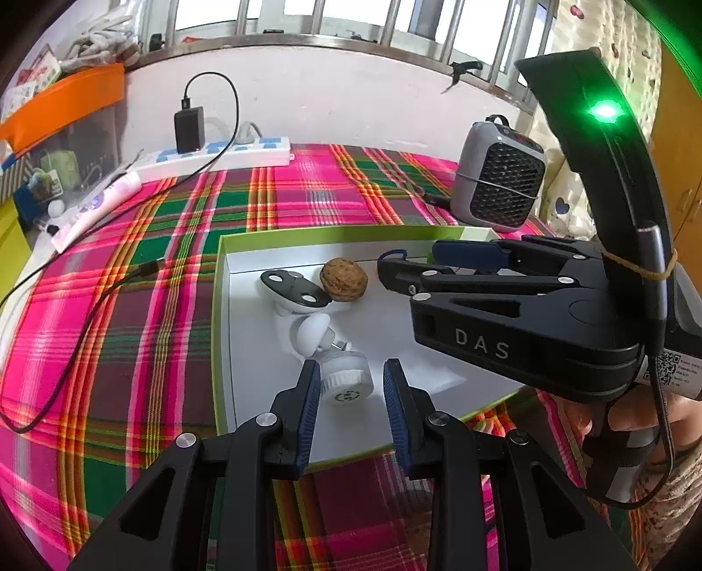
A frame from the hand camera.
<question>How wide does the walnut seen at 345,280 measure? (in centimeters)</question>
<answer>Probably around 2.6 cm.</answer>
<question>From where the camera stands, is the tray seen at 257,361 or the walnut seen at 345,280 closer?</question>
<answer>Going with the tray.</answer>
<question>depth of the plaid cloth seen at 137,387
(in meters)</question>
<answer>0.118 m from the camera.</answer>
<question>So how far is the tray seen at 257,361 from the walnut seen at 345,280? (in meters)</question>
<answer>I get 0.074 m.</answer>
